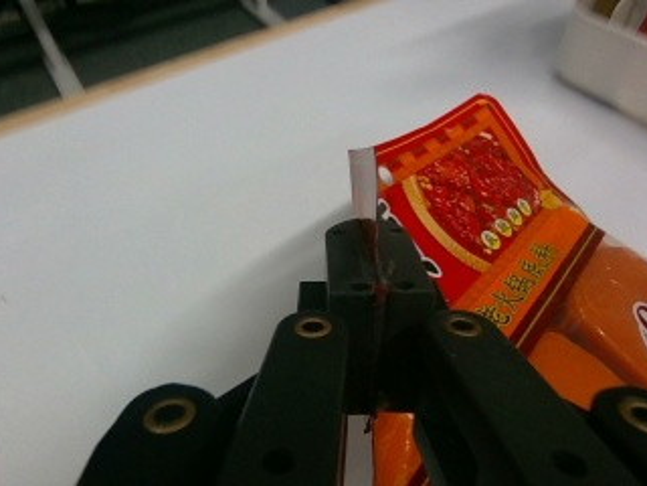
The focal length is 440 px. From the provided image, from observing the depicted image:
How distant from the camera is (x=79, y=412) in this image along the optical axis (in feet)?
0.57

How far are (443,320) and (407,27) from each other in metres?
0.36

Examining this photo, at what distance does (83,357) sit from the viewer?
0.19 metres

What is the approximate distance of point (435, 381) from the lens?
0.07m

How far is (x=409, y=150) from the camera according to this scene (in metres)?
0.18

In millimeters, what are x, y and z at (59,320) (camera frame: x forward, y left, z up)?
(200, 121, -36)

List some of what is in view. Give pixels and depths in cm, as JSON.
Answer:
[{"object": "bag", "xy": [500, 233], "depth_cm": 17.8}]

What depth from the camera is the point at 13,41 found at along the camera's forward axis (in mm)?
1553

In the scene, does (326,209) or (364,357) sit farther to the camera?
(326,209)

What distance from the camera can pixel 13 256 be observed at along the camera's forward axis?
0.727 feet

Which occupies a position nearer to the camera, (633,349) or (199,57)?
(633,349)

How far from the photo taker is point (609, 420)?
56 millimetres

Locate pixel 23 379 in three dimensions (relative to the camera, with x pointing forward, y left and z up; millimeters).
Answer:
(183, 127, -58)

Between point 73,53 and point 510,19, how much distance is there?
5.297 ft

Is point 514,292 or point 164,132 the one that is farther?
point 164,132

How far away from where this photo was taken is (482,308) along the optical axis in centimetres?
15.2

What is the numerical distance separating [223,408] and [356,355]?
29mm

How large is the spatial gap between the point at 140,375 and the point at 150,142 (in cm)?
15.4
